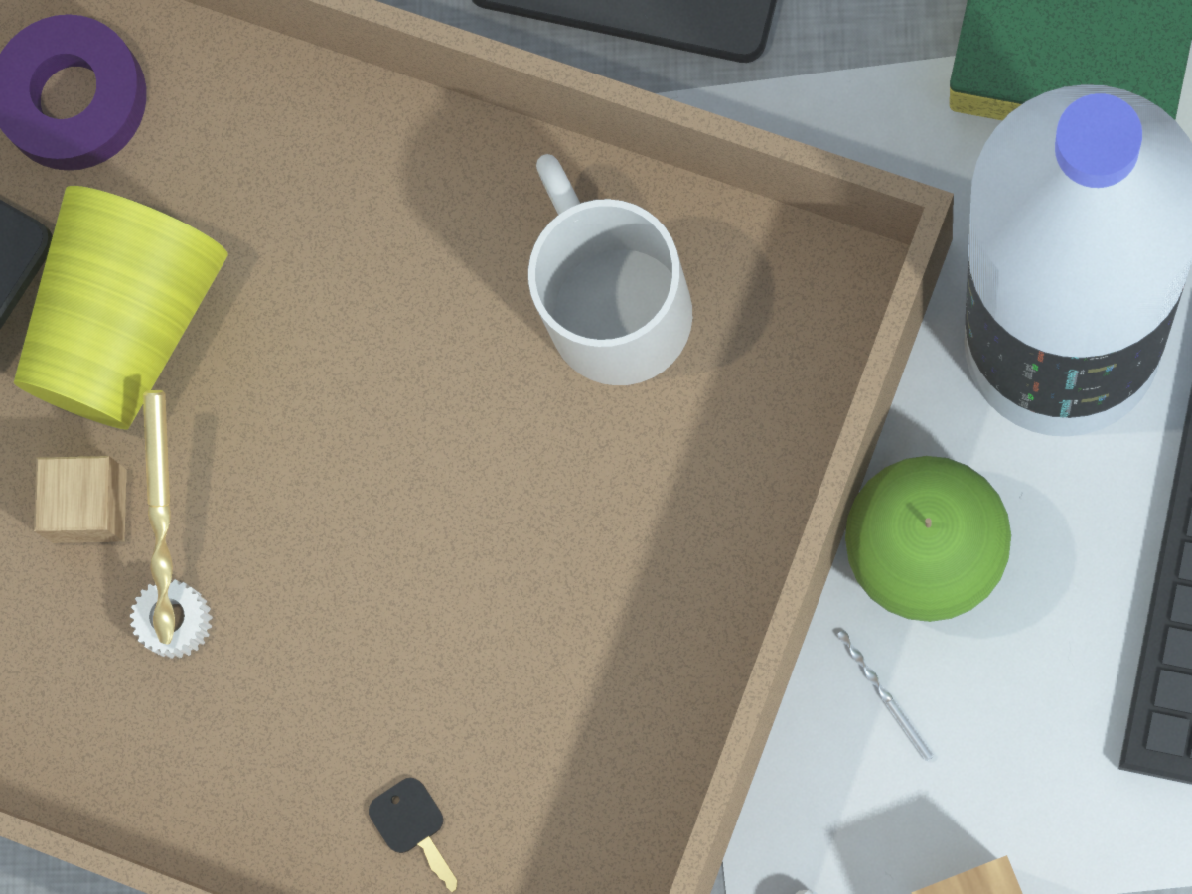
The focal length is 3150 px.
**What is the length of the cup @ (112, 304) at its widest or tallest, whichever is longer (m)? Roughly is fine.**
0.1 meters

**Quick one: is the cup @ (112, 304) under 0.03 meters wide?
(1) Yes (2) No**
(2) No

**Which is further off, the bottle or the mug @ (608, 285)?
(1) the bottle (2) the mug**
(2) the mug

**What distance is the roll of tape from the camera at?
(1) 2.8 meters (2) 1.5 meters**
(2) 1.5 meters

